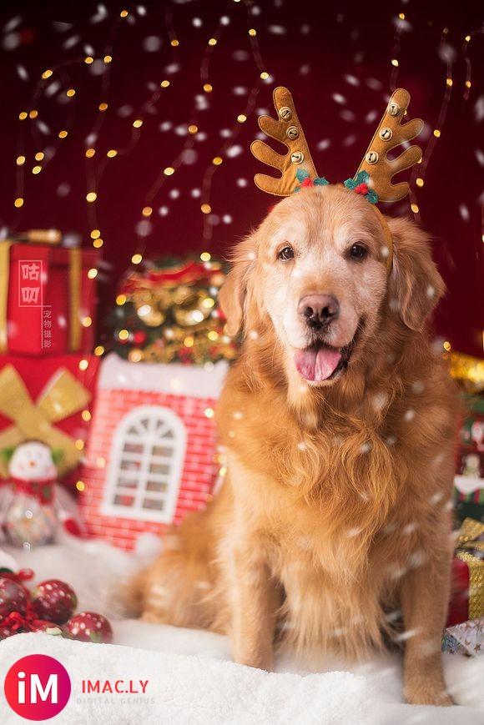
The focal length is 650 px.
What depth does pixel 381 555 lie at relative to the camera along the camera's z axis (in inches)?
47.4

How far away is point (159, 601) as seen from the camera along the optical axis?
1492mm

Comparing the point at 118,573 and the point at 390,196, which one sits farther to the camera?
the point at 118,573

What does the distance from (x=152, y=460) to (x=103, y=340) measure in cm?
39

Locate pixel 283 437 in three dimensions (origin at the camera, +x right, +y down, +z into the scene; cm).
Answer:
(8, 14, 121)

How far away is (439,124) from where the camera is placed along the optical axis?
146 cm

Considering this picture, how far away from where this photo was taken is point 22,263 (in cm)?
155

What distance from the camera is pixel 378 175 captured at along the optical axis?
121 centimetres

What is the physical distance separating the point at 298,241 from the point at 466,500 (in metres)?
0.86

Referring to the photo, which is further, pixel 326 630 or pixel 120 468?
pixel 120 468

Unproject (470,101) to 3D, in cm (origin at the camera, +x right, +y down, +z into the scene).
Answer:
(51, -58, 145)

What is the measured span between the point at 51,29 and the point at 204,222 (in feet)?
1.88

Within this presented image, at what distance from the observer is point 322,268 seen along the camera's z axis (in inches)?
43.8

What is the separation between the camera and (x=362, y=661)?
4.19ft

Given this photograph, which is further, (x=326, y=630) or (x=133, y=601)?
(x=133, y=601)

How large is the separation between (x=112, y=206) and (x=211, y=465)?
0.74 metres

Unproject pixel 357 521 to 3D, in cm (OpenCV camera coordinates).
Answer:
(21, 29, 118)

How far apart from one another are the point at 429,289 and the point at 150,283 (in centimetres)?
82

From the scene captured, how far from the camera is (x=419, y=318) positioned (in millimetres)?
1200

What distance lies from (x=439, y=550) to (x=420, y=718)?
297 millimetres

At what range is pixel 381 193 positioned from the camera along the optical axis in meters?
1.22
